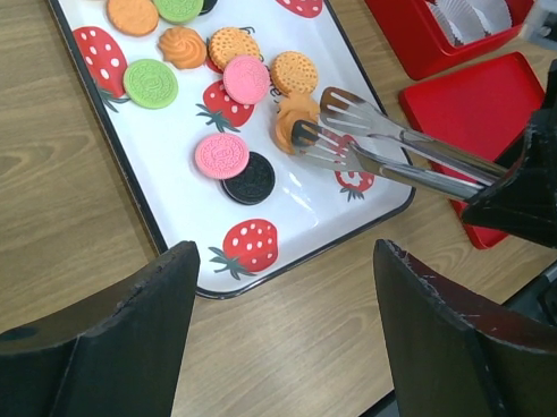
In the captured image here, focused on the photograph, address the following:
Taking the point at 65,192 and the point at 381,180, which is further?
the point at 381,180

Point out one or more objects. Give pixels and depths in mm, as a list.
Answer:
- orange swirl cookie (288, 118): 398 mm
- strawberry-print tray (167, 189): 359 mm

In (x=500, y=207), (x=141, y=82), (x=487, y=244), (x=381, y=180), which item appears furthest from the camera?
(x=487, y=244)

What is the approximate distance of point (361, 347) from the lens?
394 mm

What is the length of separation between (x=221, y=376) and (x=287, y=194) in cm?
16.2

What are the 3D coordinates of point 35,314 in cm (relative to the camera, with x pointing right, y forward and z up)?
(-16.5, 30.5, -7.2)

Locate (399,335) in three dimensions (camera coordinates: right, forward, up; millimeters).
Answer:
(33, 118, -34)

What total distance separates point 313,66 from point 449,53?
0.151 meters

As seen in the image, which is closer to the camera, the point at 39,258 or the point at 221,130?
the point at 39,258

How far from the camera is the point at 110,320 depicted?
0.084 meters

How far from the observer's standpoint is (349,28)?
491 millimetres

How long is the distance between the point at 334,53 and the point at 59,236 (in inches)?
12.51

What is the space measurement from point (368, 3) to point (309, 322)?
37.1cm

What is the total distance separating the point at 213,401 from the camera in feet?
1.099

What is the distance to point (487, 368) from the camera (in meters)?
0.067

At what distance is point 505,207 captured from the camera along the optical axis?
0.310 metres

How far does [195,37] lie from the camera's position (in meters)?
0.393

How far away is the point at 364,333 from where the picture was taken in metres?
0.399
